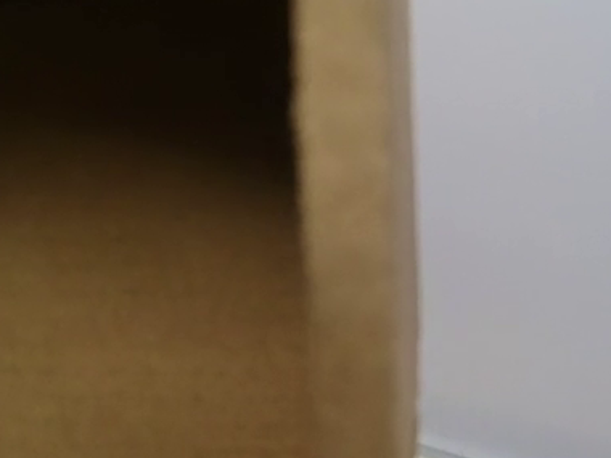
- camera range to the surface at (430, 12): 540 mm
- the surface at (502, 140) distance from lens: 548 mm
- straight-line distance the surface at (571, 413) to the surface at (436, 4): 314 mm
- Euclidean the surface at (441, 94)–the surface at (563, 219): 121 mm
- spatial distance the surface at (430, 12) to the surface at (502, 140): 100 mm
